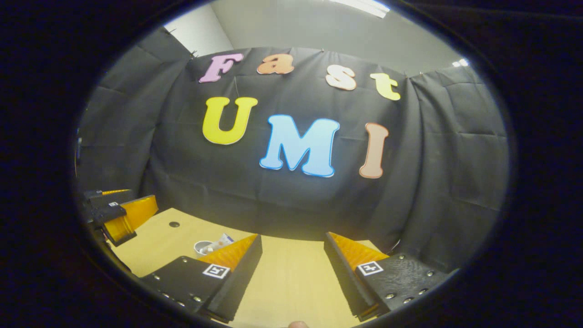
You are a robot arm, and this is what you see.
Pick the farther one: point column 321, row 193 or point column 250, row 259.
point column 321, row 193
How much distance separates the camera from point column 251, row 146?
69.7 centimetres
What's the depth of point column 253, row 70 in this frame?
71.4 centimetres
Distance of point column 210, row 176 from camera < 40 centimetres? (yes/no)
no
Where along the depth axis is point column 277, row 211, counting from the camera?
67.3 centimetres
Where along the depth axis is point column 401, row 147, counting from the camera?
65.2 centimetres
